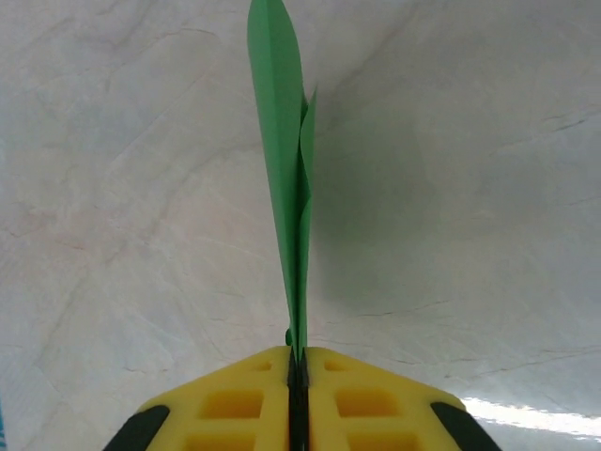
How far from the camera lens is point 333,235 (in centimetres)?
18.1

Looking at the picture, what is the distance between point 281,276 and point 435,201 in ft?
0.288

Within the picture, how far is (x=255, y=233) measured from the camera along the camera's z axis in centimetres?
20.4

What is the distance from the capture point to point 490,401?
0.502ft

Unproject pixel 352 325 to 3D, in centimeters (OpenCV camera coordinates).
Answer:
(2.8, 4.8, 18.1)

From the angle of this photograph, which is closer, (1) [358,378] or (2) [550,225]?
(1) [358,378]

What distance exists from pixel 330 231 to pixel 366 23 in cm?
9.6

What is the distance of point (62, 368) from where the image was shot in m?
0.324

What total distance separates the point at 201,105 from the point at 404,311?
0.158 metres

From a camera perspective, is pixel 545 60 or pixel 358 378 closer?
pixel 358 378

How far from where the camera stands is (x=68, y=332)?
31.3 centimetres

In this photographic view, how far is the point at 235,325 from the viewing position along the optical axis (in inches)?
8.61

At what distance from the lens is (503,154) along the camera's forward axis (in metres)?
0.142

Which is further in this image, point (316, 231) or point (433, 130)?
point (316, 231)

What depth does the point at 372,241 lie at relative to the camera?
0.564 feet

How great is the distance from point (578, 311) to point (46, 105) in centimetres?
36.9

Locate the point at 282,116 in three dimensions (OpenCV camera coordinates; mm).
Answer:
(-4, -33, 109)
